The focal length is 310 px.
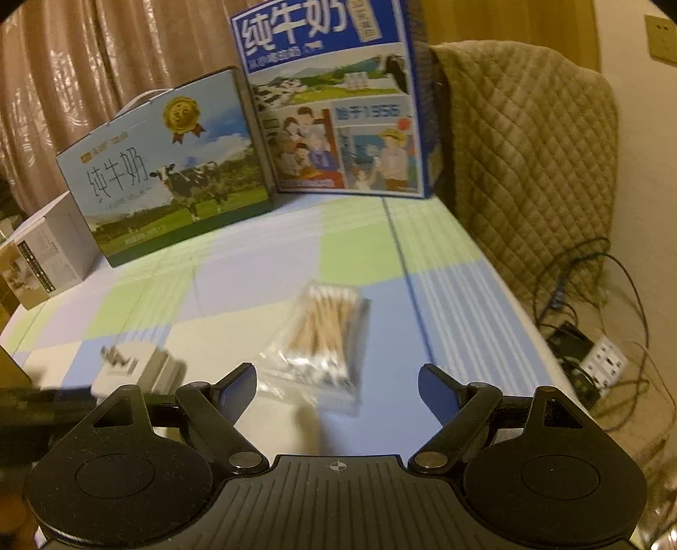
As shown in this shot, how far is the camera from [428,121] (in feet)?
1.01

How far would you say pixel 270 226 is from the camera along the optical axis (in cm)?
37.2

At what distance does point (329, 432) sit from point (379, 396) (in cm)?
3.7

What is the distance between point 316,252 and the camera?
1.022 ft

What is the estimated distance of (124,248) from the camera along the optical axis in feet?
1.24

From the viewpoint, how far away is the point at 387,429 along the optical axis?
0.551 ft

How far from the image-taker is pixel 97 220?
1.120 feet

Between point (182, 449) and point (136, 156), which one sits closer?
point (182, 449)

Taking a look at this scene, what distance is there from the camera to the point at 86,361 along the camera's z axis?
254 mm

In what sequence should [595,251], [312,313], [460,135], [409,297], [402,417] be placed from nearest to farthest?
[402,417] < [312,313] < [409,297] < [460,135] < [595,251]

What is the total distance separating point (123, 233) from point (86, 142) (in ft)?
0.48

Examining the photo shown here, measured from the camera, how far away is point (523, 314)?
207 millimetres

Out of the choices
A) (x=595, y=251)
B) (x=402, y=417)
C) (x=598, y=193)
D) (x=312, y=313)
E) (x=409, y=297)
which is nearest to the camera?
(x=402, y=417)

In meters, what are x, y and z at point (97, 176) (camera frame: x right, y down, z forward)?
(-0.317, -0.153, 0.305)

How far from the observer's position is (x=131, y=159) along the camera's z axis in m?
0.31

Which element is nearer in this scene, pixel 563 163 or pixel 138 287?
pixel 138 287

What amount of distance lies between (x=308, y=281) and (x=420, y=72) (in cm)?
24.5

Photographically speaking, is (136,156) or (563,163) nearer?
(136,156)

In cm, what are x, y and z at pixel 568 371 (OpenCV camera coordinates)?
(37.9, 13.0, 40.9)

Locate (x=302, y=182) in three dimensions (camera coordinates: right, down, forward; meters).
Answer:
(-0.049, -0.150, 0.412)

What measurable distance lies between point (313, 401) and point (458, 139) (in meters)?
0.40

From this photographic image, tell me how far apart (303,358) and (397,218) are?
0.20 meters

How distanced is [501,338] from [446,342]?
4.0 centimetres
